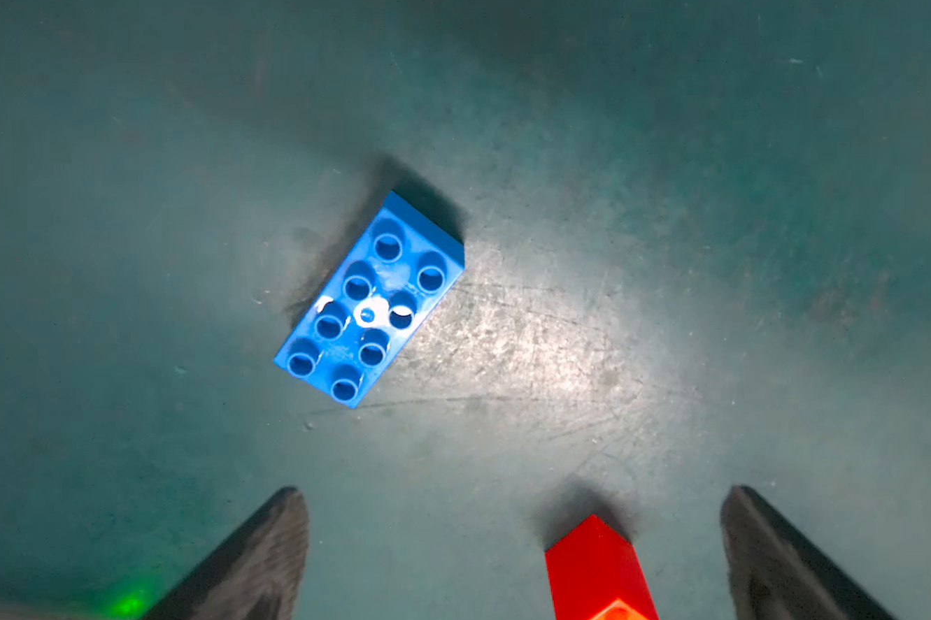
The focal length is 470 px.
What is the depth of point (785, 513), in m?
0.23
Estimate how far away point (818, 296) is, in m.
0.19
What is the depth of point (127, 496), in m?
0.19
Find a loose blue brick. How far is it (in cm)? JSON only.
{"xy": [371, 296], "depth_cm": 14.7}
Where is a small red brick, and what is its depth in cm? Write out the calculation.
Position in the image: (605, 593)
Edge pixels: (554, 614), (645, 581)
Span in the image = √((645 - 554)² + (614 - 581)²) = 97 px
Real span ≈ 4.1 cm
Depth = focal length · real span / span in the image = 470 · 4.1 / 97 = 19.9 cm
